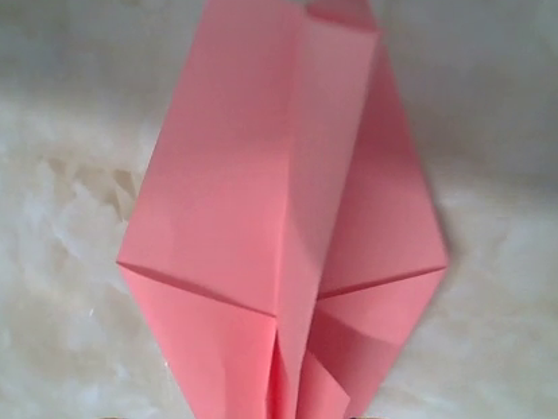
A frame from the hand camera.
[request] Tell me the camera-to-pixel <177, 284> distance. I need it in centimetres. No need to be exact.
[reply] 18
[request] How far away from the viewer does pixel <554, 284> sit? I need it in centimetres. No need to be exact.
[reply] 16
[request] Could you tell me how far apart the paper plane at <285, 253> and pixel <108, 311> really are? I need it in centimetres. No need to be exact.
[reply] 9
